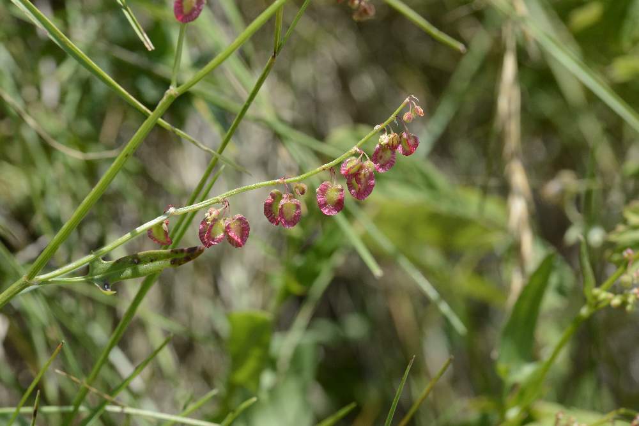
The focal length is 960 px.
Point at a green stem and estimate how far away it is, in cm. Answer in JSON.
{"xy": [214, 202], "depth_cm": 10.6}
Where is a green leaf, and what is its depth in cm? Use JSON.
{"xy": [524, 322], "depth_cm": 14.7}
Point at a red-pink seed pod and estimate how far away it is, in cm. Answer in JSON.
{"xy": [211, 228], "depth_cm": 10.9}
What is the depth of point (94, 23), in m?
0.19
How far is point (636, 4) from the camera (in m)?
0.20
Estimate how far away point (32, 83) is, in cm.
18.4
